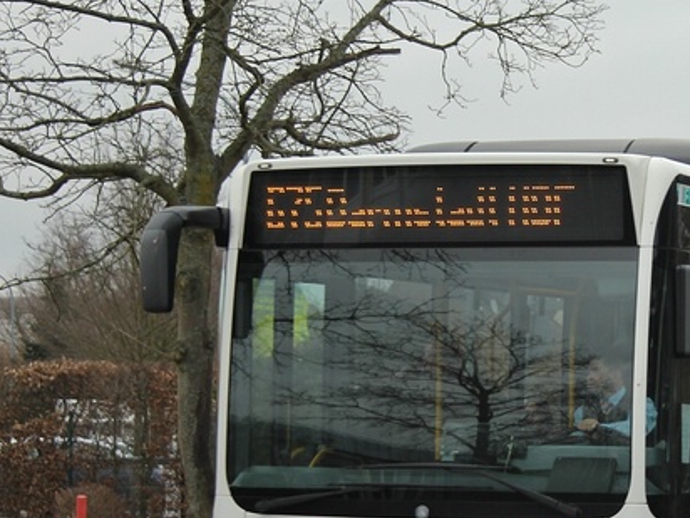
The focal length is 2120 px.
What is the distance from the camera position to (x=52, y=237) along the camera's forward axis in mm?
40468

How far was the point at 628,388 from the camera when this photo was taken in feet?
36.4

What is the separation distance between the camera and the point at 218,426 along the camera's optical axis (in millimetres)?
11692

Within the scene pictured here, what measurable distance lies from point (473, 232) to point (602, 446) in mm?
1401

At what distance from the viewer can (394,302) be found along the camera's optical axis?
11563mm

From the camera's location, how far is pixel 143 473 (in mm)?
22320

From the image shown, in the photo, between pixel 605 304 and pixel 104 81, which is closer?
pixel 605 304

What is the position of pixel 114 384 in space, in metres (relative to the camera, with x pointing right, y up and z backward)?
(-2.44, -1.34, -22.83)

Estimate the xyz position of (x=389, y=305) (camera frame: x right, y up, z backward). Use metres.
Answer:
(0.24, -0.26, -11.57)

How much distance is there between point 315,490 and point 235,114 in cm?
644

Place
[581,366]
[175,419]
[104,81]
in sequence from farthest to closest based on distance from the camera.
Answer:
[175,419]
[104,81]
[581,366]

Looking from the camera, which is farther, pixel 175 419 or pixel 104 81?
pixel 175 419

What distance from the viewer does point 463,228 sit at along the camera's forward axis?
1161 centimetres

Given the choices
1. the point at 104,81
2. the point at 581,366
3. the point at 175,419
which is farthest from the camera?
the point at 175,419

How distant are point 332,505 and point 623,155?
8.11 feet

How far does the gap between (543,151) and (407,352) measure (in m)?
1.62

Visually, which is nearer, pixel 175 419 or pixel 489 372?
pixel 489 372

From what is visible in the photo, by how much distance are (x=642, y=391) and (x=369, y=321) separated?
5.07 ft

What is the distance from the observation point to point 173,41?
16.3m

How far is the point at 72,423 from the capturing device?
2215 cm

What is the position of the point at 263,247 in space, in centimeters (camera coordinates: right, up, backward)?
(-45, 7, -1194)

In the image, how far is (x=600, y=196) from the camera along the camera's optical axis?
11436 millimetres

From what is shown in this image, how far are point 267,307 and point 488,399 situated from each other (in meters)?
1.39
